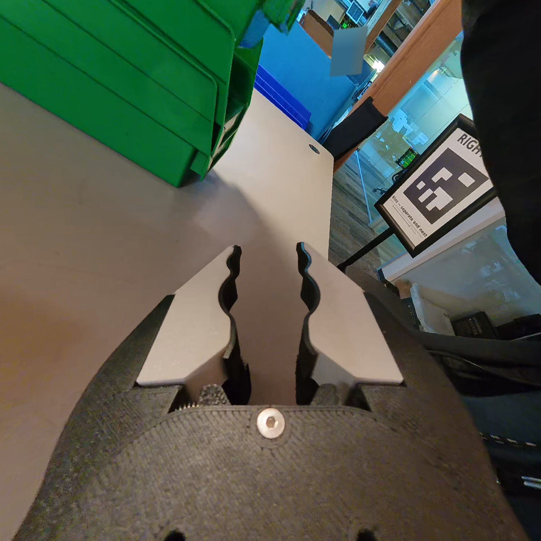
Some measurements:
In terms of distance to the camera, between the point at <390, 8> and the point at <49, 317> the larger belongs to the point at <390, 8>.
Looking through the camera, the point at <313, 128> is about 80.8 centimeters away.
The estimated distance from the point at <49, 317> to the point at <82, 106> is 17.0 centimeters.
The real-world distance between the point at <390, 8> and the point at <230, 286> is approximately 618.7 centimeters.
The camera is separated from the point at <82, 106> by 18.0 centimeters.
